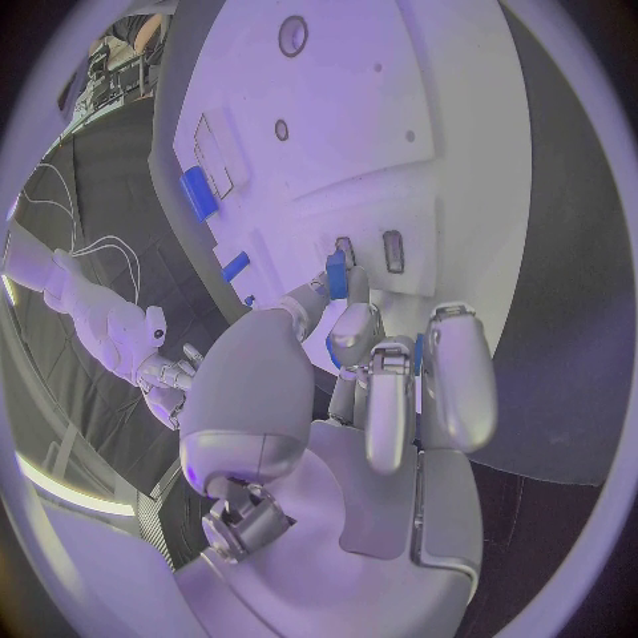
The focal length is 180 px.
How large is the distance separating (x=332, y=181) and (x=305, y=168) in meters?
0.023

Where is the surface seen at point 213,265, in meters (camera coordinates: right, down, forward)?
(-0.266, -0.114, 0.388)

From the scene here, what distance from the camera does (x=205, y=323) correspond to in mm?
1035

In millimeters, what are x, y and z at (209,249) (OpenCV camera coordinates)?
(-249, -131, 342)

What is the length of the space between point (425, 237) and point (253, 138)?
0.467 ft

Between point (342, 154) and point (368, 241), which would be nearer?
point (342, 154)

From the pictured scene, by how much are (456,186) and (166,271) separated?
113.9cm

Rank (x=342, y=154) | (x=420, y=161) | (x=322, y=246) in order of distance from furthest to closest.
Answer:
(x=322, y=246)
(x=342, y=154)
(x=420, y=161)

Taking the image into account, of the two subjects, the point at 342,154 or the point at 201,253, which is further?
the point at 201,253

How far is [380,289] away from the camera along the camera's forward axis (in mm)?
129

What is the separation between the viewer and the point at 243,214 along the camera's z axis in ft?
0.607

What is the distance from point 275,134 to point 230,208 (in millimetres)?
126

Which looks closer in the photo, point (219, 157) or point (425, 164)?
point (425, 164)

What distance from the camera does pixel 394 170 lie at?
0.080m

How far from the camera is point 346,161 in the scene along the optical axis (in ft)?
0.284

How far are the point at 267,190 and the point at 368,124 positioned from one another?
10.4 cm

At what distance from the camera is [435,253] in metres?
0.087

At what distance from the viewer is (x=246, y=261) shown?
213mm

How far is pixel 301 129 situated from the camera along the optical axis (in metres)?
0.087

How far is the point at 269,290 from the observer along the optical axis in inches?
9.33

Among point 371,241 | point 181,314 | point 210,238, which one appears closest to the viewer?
point 371,241

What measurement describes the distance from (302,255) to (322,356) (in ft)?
0.471

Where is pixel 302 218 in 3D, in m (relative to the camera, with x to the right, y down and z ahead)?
(-0.016, -0.069, 0.138)
